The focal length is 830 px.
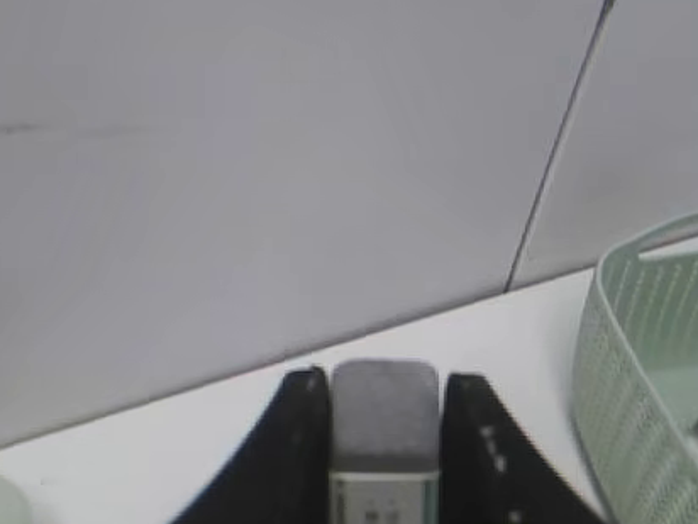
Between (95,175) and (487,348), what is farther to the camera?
(487,348)

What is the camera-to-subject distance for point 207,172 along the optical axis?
0.322m

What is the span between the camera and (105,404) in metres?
0.392

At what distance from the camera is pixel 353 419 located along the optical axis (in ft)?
0.347

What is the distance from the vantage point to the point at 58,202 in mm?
303

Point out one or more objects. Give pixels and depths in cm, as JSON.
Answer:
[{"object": "basket", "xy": [671, 362], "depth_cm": 44.4}, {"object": "grey eraser", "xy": [383, 419], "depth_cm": 10.6}]

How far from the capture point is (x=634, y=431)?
340mm

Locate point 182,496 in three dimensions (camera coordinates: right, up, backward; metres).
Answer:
(-0.072, -0.101, -0.373)

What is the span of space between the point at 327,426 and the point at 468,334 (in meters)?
0.349

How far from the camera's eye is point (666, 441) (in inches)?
12.52

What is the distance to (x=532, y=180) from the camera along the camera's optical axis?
41.7 cm

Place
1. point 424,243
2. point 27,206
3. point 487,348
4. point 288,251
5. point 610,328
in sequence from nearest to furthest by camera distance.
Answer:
point 27,206 → point 610,328 → point 288,251 → point 424,243 → point 487,348

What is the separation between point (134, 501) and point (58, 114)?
0.177m

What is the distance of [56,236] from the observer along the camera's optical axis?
31.3 cm

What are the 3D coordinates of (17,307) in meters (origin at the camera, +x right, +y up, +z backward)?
(-0.128, -0.017, -0.329)

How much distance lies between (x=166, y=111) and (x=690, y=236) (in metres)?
0.321

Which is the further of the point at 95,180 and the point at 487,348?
the point at 487,348

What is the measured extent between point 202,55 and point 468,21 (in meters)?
0.108
